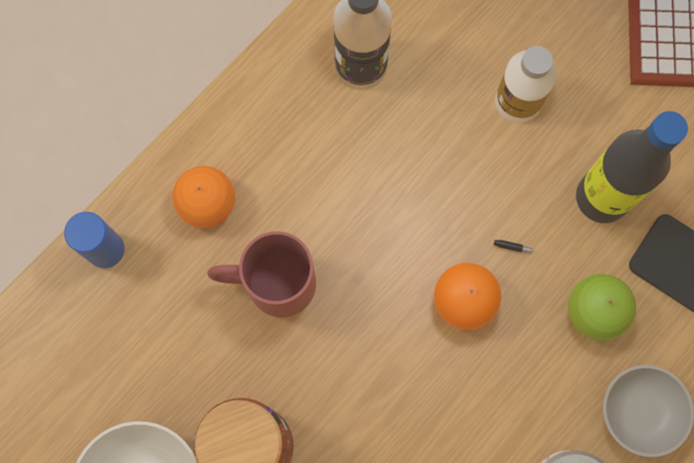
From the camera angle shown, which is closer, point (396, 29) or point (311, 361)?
point (311, 361)

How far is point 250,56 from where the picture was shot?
1113 millimetres

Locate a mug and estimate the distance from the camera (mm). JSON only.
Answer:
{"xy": [273, 273], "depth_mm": 1052}

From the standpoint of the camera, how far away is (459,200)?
3.525 feet

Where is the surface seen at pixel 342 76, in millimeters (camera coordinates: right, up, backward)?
(-5, 172, -1087)

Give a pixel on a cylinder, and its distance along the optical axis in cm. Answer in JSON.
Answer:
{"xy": [94, 239], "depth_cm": 97.6}

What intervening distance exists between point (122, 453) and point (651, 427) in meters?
0.545

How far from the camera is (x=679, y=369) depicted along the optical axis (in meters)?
1.033

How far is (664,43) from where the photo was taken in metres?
1.101

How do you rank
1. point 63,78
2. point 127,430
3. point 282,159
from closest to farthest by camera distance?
point 127,430, point 282,159, point 63,78

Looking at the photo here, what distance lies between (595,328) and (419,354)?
0.183m

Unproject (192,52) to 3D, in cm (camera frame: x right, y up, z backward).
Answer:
(-29.5, 34.2, -187.5)

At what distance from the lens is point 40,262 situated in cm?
106.0

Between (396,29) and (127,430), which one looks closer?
(127,430)

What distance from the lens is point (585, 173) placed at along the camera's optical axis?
1.081m

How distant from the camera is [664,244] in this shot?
1.055 metres

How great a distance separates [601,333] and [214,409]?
397 mm

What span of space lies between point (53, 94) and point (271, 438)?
1186 millimetres

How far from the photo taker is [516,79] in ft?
3.318
